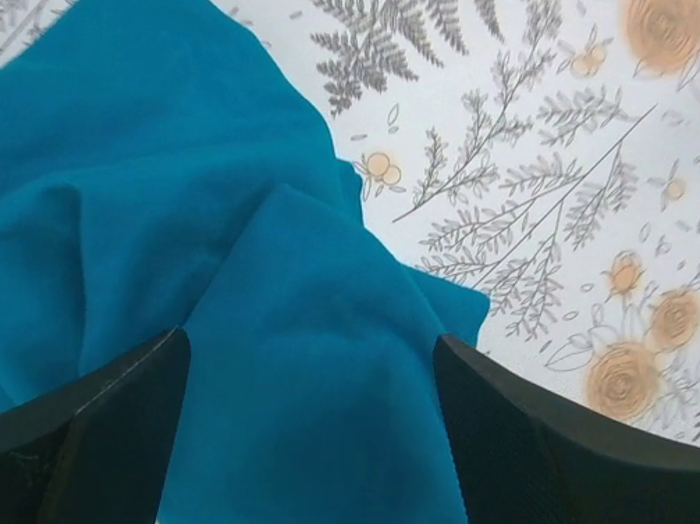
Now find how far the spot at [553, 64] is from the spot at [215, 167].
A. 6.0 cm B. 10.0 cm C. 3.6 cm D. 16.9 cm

D

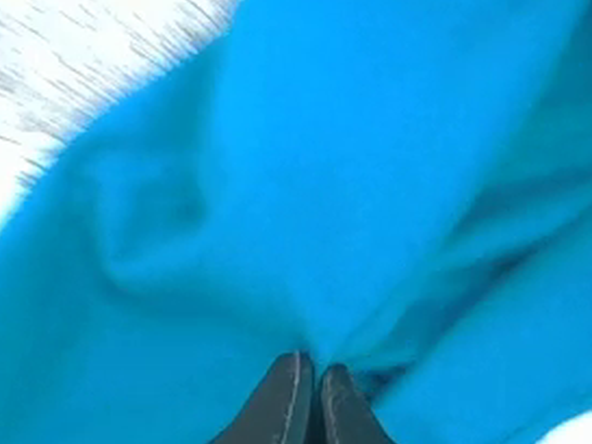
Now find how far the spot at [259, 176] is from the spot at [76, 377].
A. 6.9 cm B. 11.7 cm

A

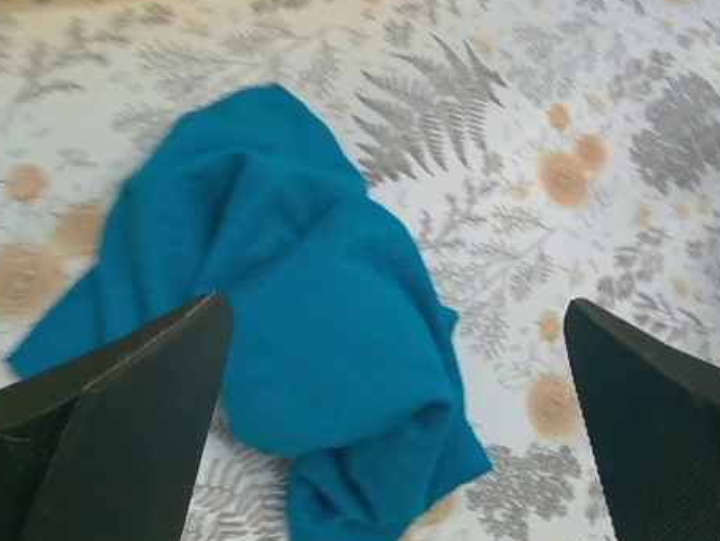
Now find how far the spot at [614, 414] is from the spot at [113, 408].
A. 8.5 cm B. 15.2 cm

A

